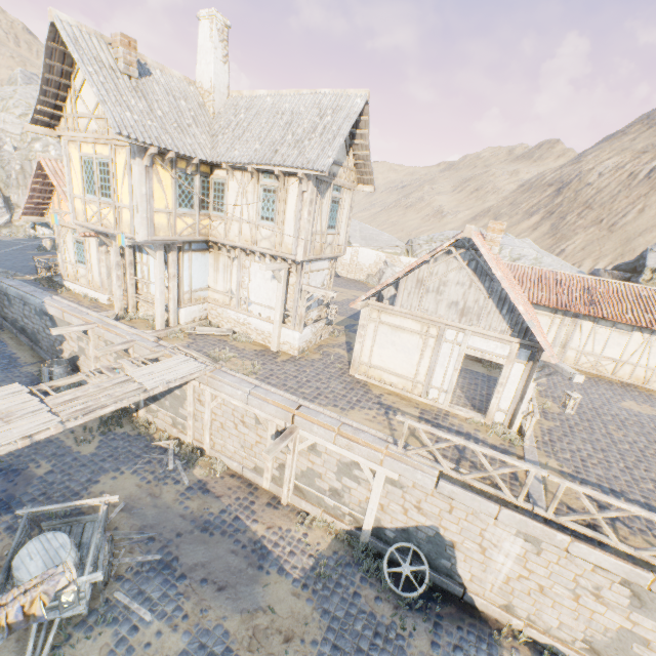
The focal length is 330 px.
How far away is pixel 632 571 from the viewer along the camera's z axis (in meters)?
6.72

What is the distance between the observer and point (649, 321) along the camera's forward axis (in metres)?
15.2

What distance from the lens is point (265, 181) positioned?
1204cm

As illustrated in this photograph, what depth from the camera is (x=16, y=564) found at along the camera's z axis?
6469 millimetres

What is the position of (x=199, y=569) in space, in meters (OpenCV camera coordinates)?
(-3.35, 6.28, 8.54)

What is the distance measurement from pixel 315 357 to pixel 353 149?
8.79 meters

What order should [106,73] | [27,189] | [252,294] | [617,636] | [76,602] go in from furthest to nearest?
[27,189]
[252,294]
[106,73]
[617,636]
[76,602]

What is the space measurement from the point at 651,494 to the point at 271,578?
34.3ft

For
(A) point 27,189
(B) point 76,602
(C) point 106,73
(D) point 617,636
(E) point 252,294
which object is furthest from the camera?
(A) point 27,189

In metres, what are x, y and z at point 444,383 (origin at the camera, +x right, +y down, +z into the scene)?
(4.01, 1.93, 11.30)

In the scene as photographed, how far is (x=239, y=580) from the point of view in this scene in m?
8.42

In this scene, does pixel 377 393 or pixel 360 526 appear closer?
pixel 360 526

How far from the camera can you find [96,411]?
855 centimetres

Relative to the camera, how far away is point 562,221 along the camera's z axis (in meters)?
52.5

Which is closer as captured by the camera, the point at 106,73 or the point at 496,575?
the point at 496,575

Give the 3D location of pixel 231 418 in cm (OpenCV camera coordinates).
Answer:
(-335, 314, 1134)

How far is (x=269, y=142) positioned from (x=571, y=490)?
1429 cm

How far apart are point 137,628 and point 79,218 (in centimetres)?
1315

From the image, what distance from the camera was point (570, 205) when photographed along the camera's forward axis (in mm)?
55031

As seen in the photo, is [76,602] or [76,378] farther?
[76,378]

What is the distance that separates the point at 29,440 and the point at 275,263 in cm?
838

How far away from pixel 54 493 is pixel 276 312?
905 centimetres

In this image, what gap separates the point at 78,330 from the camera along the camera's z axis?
519 inches
